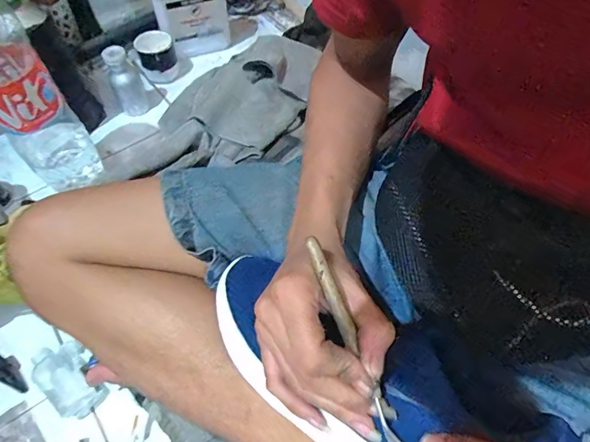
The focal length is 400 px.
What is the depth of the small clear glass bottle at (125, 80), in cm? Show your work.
Endpoints: (108, 46), (142, 114)
True span ≈ 12.2 cm
Span in pixels = √((142 - 108)² + (114 - 46)²) = 76 px
Distance = focal length × true span / span in pixels = 400 × 12.2 / 76 = 64.2 cm
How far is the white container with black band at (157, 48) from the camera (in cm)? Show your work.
Endpoints: (134, 48), (174, 48)
True span ≈ 7.2 cm
Span in pixels = 174 - 134 = 40 px
Distance = focal length × true span / span in pixels = 400 × 7.2 / 40 = 72.0 cm
